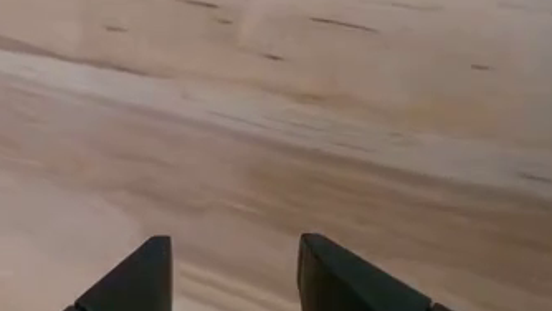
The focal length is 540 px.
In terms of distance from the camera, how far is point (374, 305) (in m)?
0.08

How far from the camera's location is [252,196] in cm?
17.1

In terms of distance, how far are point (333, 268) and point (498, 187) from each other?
8.5 centimetres

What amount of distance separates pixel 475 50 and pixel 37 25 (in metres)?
0.14

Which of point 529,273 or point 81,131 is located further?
point 81,131

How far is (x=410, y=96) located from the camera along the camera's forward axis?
15.9cm

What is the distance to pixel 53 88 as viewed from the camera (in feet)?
0.60

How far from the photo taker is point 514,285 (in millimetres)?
159

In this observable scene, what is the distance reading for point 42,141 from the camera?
18.6 cm

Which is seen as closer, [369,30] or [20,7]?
[369,30]

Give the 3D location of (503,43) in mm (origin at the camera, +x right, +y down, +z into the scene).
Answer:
(59, -30, 153)

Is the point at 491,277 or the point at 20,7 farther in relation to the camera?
the point at 20,7

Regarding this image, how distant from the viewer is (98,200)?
0.18m

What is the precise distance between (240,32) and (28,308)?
0.431ft

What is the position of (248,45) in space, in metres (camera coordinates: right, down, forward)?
(-0.009, -0.034, 0.167)

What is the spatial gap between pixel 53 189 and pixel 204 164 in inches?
2.36

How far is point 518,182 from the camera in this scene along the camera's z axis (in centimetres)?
15.6

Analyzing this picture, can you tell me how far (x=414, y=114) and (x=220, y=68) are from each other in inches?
2.33

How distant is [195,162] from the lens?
17.4cm

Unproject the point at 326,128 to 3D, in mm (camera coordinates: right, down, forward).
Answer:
(14, -8, 165)

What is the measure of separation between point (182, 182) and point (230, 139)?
0.073 feet
